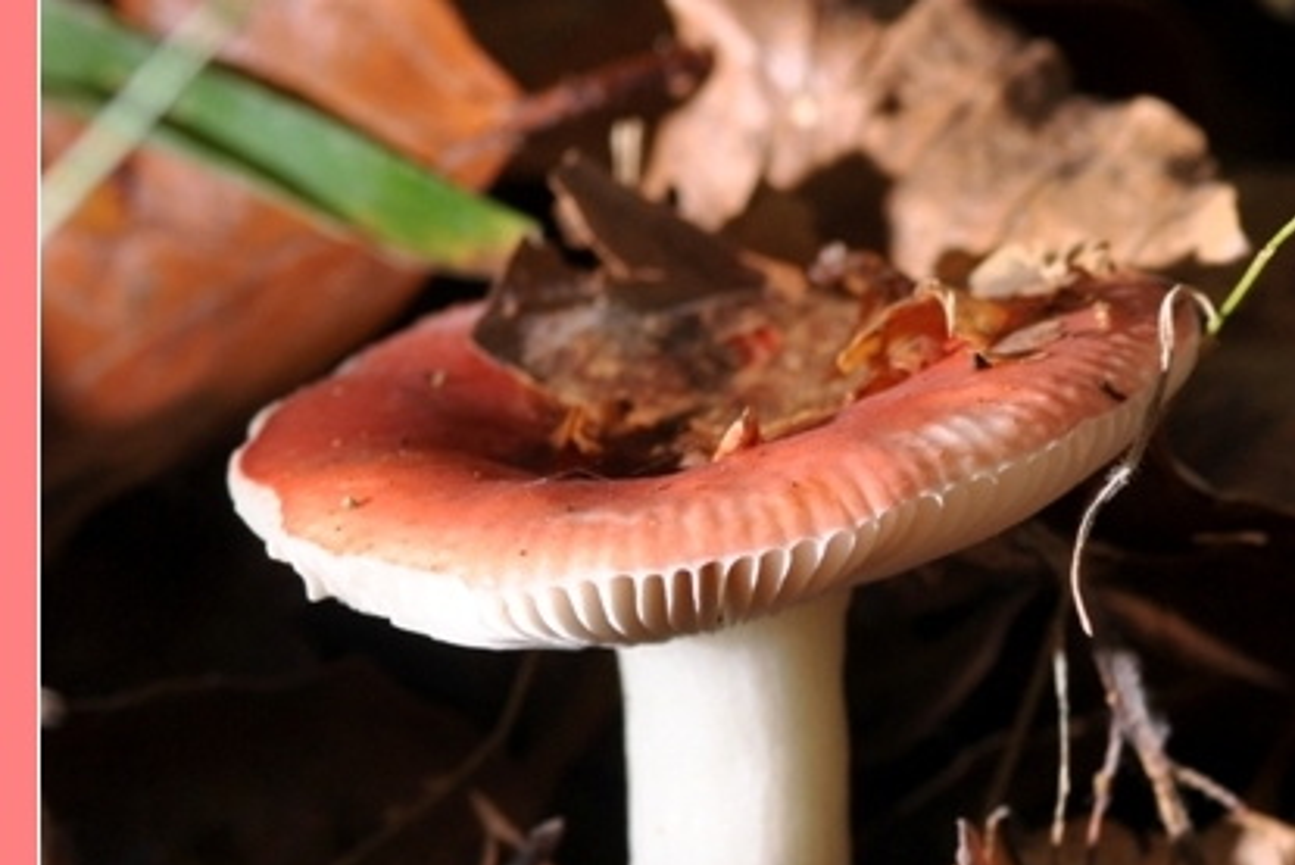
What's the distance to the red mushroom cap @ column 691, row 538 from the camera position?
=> around 18.3 cm
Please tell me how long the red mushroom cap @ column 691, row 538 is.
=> around 5.8 cm
